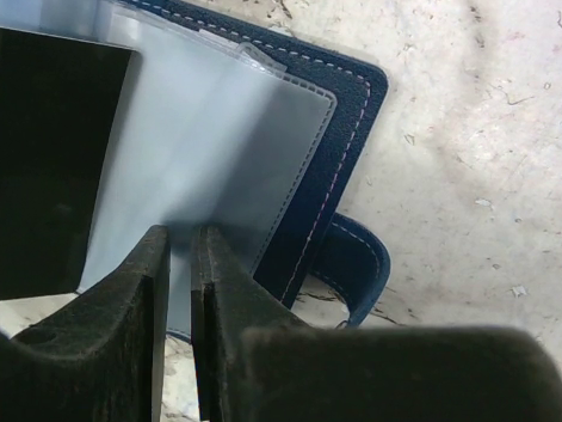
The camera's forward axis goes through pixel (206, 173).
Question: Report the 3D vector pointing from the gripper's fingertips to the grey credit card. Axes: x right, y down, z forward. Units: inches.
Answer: (-1.6, -1.5, -0.9)

